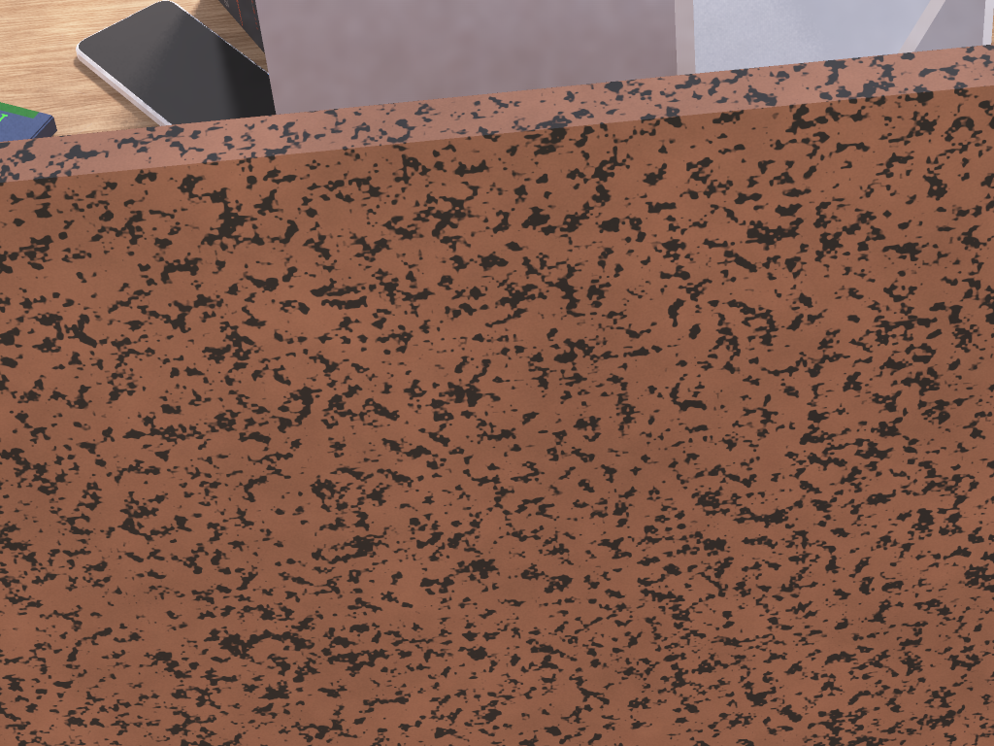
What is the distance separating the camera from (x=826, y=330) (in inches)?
31.49

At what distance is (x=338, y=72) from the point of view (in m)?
0.901

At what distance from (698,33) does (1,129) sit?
53.9 centimetres

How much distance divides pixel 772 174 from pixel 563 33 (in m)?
0.117

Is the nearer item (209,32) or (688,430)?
(688,430)

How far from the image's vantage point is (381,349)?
795mm

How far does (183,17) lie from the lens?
1.538 metres

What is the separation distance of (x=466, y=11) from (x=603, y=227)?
4.93 inches

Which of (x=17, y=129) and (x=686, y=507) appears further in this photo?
(x=17, y=129)

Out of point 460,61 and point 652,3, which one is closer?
point 652,3

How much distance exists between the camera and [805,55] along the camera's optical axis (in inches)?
42.14

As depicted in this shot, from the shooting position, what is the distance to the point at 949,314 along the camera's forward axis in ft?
2.617

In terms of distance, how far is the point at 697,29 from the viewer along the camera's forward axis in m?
1.090

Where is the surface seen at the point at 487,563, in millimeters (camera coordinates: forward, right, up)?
(870, -3, -68)

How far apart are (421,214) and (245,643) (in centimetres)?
21.2

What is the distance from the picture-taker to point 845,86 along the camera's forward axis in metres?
0.739

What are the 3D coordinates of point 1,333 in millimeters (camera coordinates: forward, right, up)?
(782, -158, 13)
